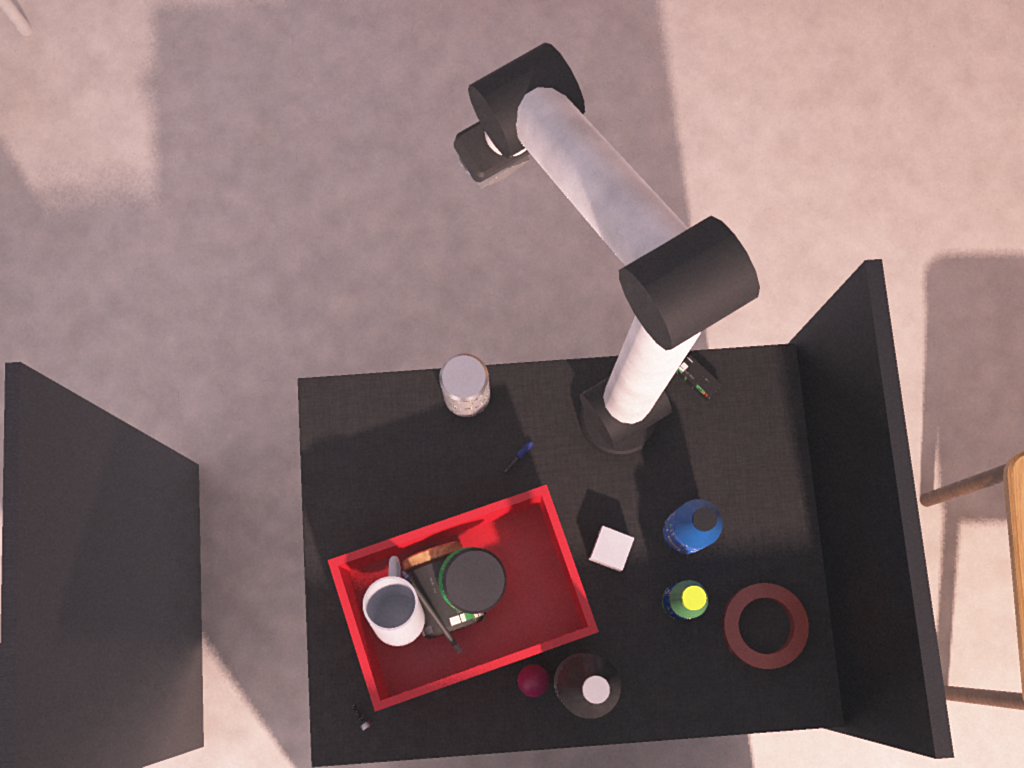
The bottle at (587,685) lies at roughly 1.34 m from the camera.
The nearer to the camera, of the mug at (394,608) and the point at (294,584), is the mug at (394,608).
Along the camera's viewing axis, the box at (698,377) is 1.70 m out.
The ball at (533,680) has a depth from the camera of 1.59 m.
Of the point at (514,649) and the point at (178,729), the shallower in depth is the point at (514,649).
